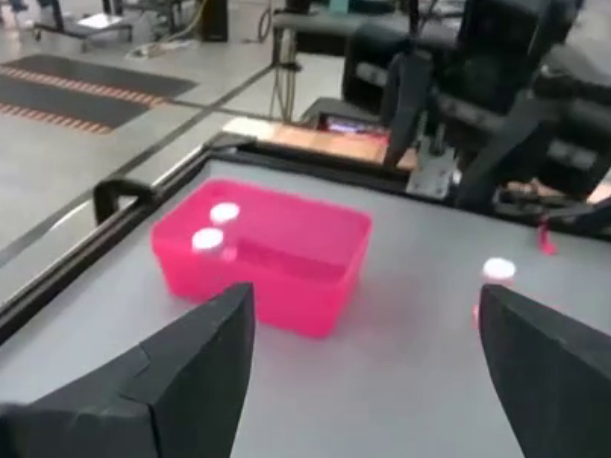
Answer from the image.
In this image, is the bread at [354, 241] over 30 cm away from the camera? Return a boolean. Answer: Not in the image.
Point to the pink bin, then give the depth in cm. Answer: [267, 250], 53.7 cm
